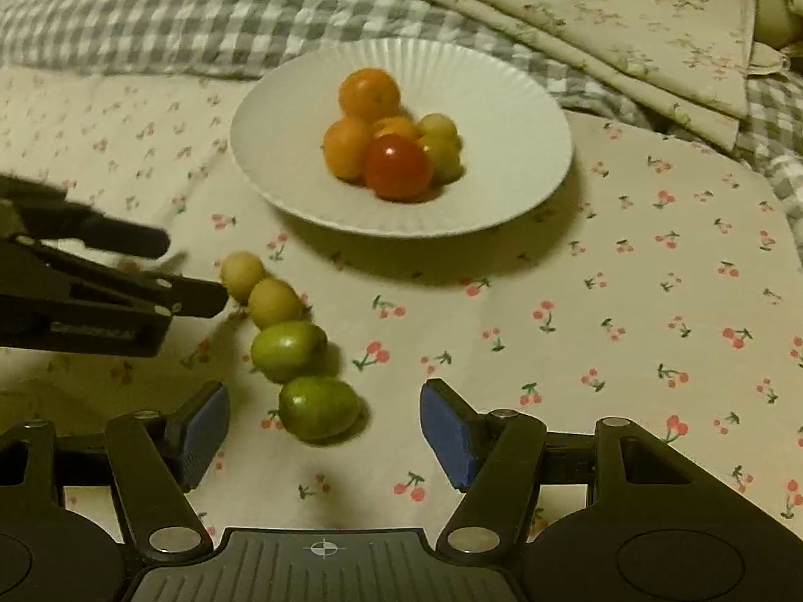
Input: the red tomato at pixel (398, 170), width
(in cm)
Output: 3.8
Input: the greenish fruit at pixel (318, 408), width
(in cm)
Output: 3.5
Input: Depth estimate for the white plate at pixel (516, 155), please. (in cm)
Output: 29.3
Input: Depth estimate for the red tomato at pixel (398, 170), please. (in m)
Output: 0.274
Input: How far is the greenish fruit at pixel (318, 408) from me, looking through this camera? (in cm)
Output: 20.3
